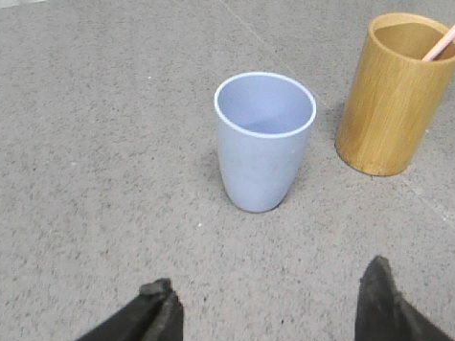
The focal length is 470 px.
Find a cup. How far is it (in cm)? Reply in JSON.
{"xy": [262, 139], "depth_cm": 33.6}
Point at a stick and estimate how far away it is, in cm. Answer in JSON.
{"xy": [454, 29], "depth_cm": 40.3}
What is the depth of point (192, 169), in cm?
45.1
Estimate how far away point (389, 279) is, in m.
0.108
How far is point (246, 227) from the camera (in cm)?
41.4
